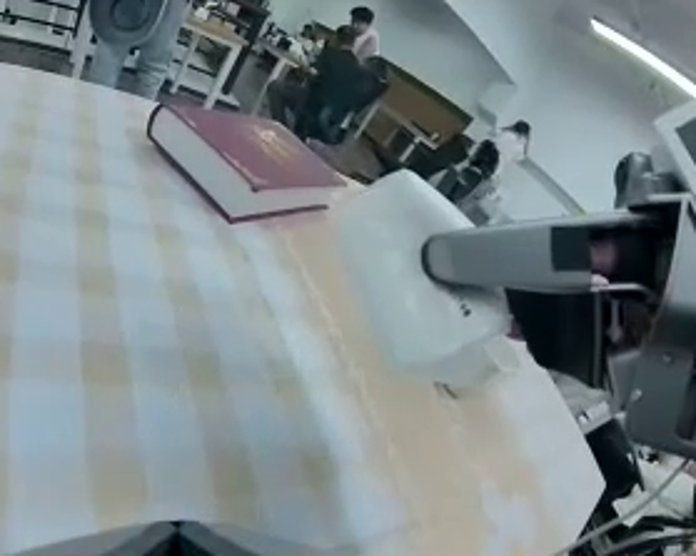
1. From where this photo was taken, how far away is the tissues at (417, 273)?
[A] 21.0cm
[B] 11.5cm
A
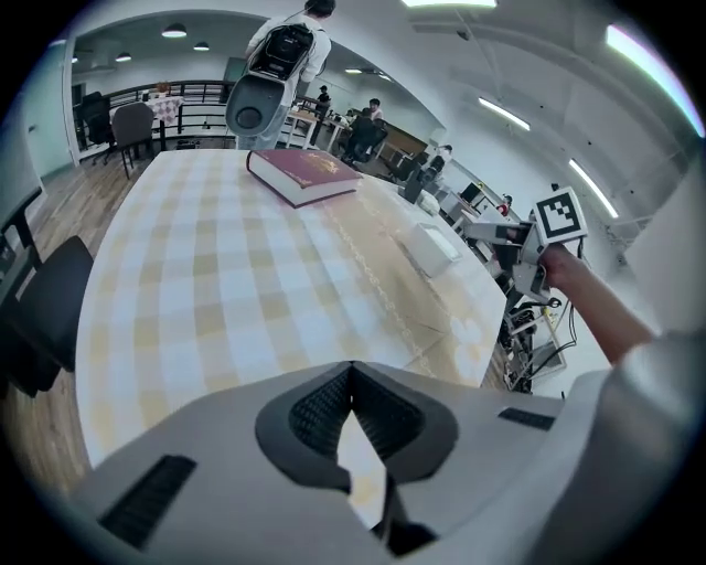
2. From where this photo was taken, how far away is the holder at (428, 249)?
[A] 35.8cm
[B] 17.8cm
A
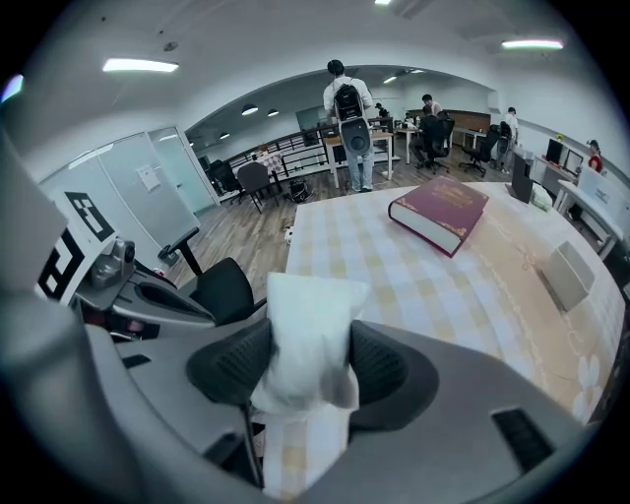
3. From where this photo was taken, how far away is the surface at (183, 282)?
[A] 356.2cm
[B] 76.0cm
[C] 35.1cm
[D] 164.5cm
D
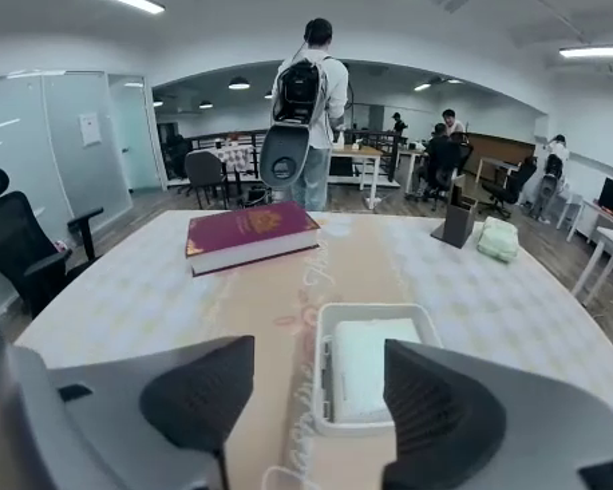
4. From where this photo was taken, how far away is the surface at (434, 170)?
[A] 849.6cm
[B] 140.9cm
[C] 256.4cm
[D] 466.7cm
C
